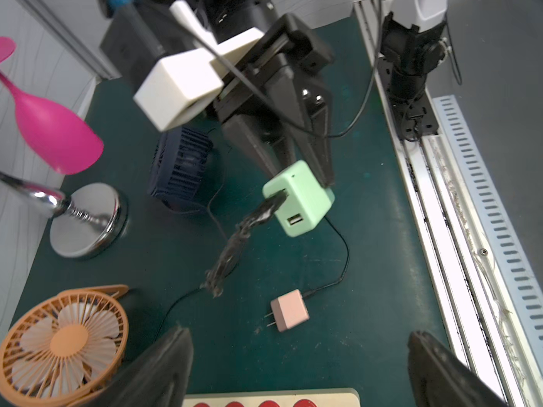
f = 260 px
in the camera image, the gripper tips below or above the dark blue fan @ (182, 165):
Below
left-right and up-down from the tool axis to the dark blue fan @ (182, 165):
Left 182 millimetres / down 52 millimetres
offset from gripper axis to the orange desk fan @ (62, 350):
Left 288 millimetres / down 209 millimetres
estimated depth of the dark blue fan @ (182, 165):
402 millimetres
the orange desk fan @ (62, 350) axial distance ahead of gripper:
140 millimetres
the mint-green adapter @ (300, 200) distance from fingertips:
84 millimetres
